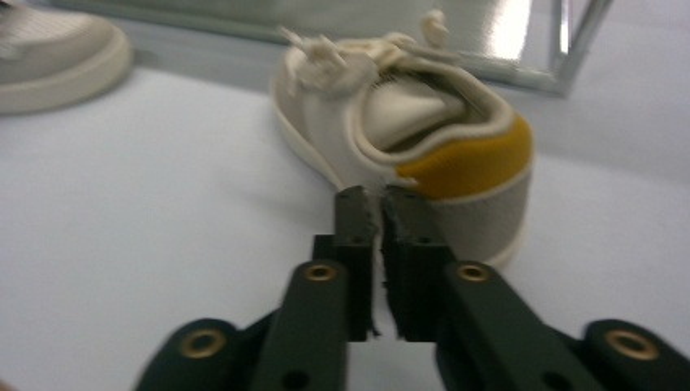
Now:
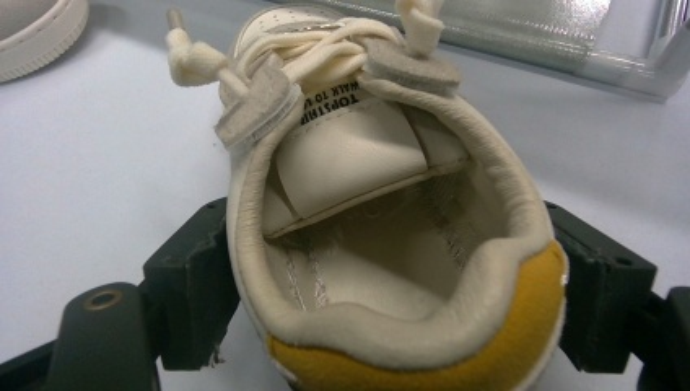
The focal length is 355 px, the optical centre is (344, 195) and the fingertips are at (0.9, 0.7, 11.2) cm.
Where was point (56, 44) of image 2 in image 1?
[109, 75]
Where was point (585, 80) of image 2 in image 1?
[516, 87]
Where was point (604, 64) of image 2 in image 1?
[526, 76]
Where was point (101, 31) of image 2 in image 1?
[139, 68]
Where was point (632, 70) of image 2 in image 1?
[544, 79]
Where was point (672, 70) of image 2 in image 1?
[567, 77]
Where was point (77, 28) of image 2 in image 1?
[123, 64]
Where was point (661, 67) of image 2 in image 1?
[561, 76]
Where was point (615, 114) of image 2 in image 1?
[539, 106]
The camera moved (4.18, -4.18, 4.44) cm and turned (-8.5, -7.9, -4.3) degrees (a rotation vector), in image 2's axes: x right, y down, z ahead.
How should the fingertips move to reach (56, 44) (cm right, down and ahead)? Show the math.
Match in image 1: (109, 75)
Lens distortion: small
Corrected for the turn = (109, 75) rotated by (8.5, 7.9, 4.3) degrees = (173, 9)
Disparity in x = 173 − 56 = 117 px
Pixels from centre = 173 − 344 = -171 px
Depth = (focal length × move right − pixels from centre × move ahead) ÷ disparity = (355 × 4.18 − (-171) × 4.44) ÷ 117 = (1483.9 − (-759.24)) ÷ 117 = 2243.14 ÷ 117 = 19.2 cm
Right of the camera ≈ -15.8 cm
Down from the camera ≈ -8.2 cm
Offset = (right, down, depth) − fingertips = (-15.8, -8.2, 19.2) − (0.9, 0.7, 11.2) = (-16.7, -8.9, 8.0) cm
Between the fingers? no
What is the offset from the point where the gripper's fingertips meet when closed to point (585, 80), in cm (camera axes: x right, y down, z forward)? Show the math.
Match in image 1: (516, 87)
Lens distortion: small
Corrected for the turn = (516, 87) rotated by (8.5, 7.9, 4.3) degrees = (605, 31)
Disparity in y = 31 − 80 = -49 px
Pixels from centre = 31 − 195 = -164 px
Depth = (focal length × move down − pixels from centre × move ahead) ÷ disparity = (355 × (-4.18) − (-164) × 4.44) ÷ (-49) = (-1483.9 − (-728.16)) ÷ (-49) = -755.74 ÷ (-49) = 15.4 cm
Right of the camera = (x − centre x) × depth ÷ focal length = (585 − 344) × 15.4 ÷ 355 = 10.5 cm
Down from the camera = (y − centre y) × depth ÷ focal length = (80 − 195) × 15.4 ÷ 355 = -5.0 cm
Offset = (right, down, depth) − fingertips = (10.5, -5.0, 15.4) − (0.9, 0.7, 11.2) = (9.6, -5.7, 4.2) cm
Between the fingers? no
